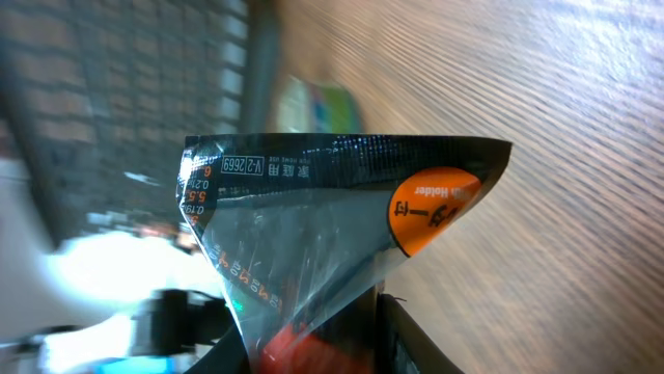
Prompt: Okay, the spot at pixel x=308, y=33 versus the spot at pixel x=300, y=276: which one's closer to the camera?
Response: spot at pixel x=300, y=276

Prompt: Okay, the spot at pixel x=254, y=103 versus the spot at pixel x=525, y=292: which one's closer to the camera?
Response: spot at pixel x=525, y=292

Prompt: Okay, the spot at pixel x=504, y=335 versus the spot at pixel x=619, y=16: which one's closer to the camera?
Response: spot at pixel x=619, y=16

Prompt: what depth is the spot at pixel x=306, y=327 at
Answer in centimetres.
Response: 6.7

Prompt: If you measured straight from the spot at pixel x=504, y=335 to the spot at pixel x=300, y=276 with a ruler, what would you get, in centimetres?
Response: 9.0

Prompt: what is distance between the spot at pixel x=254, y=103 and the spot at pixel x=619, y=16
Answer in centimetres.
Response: 38.9

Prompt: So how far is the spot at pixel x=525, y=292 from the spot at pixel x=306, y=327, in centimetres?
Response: 8.2

